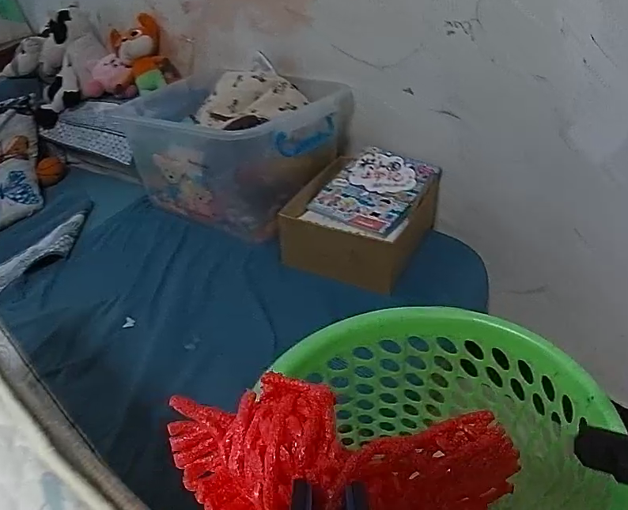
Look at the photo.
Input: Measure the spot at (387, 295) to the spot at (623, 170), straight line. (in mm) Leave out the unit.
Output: 459
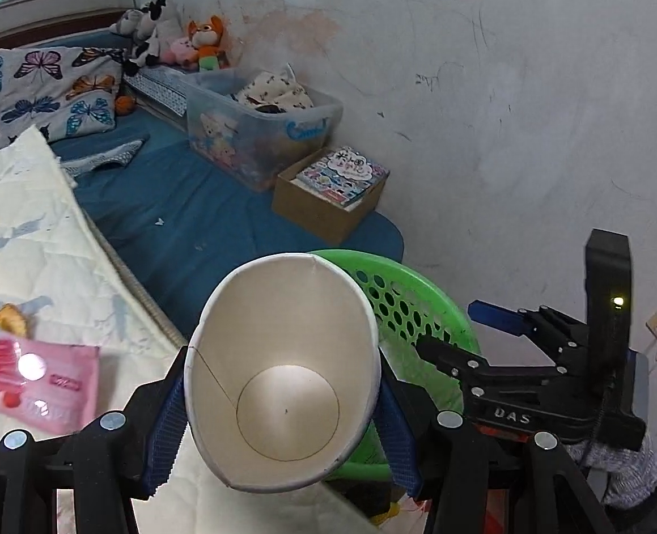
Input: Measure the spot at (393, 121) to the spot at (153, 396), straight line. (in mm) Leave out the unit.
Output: 940
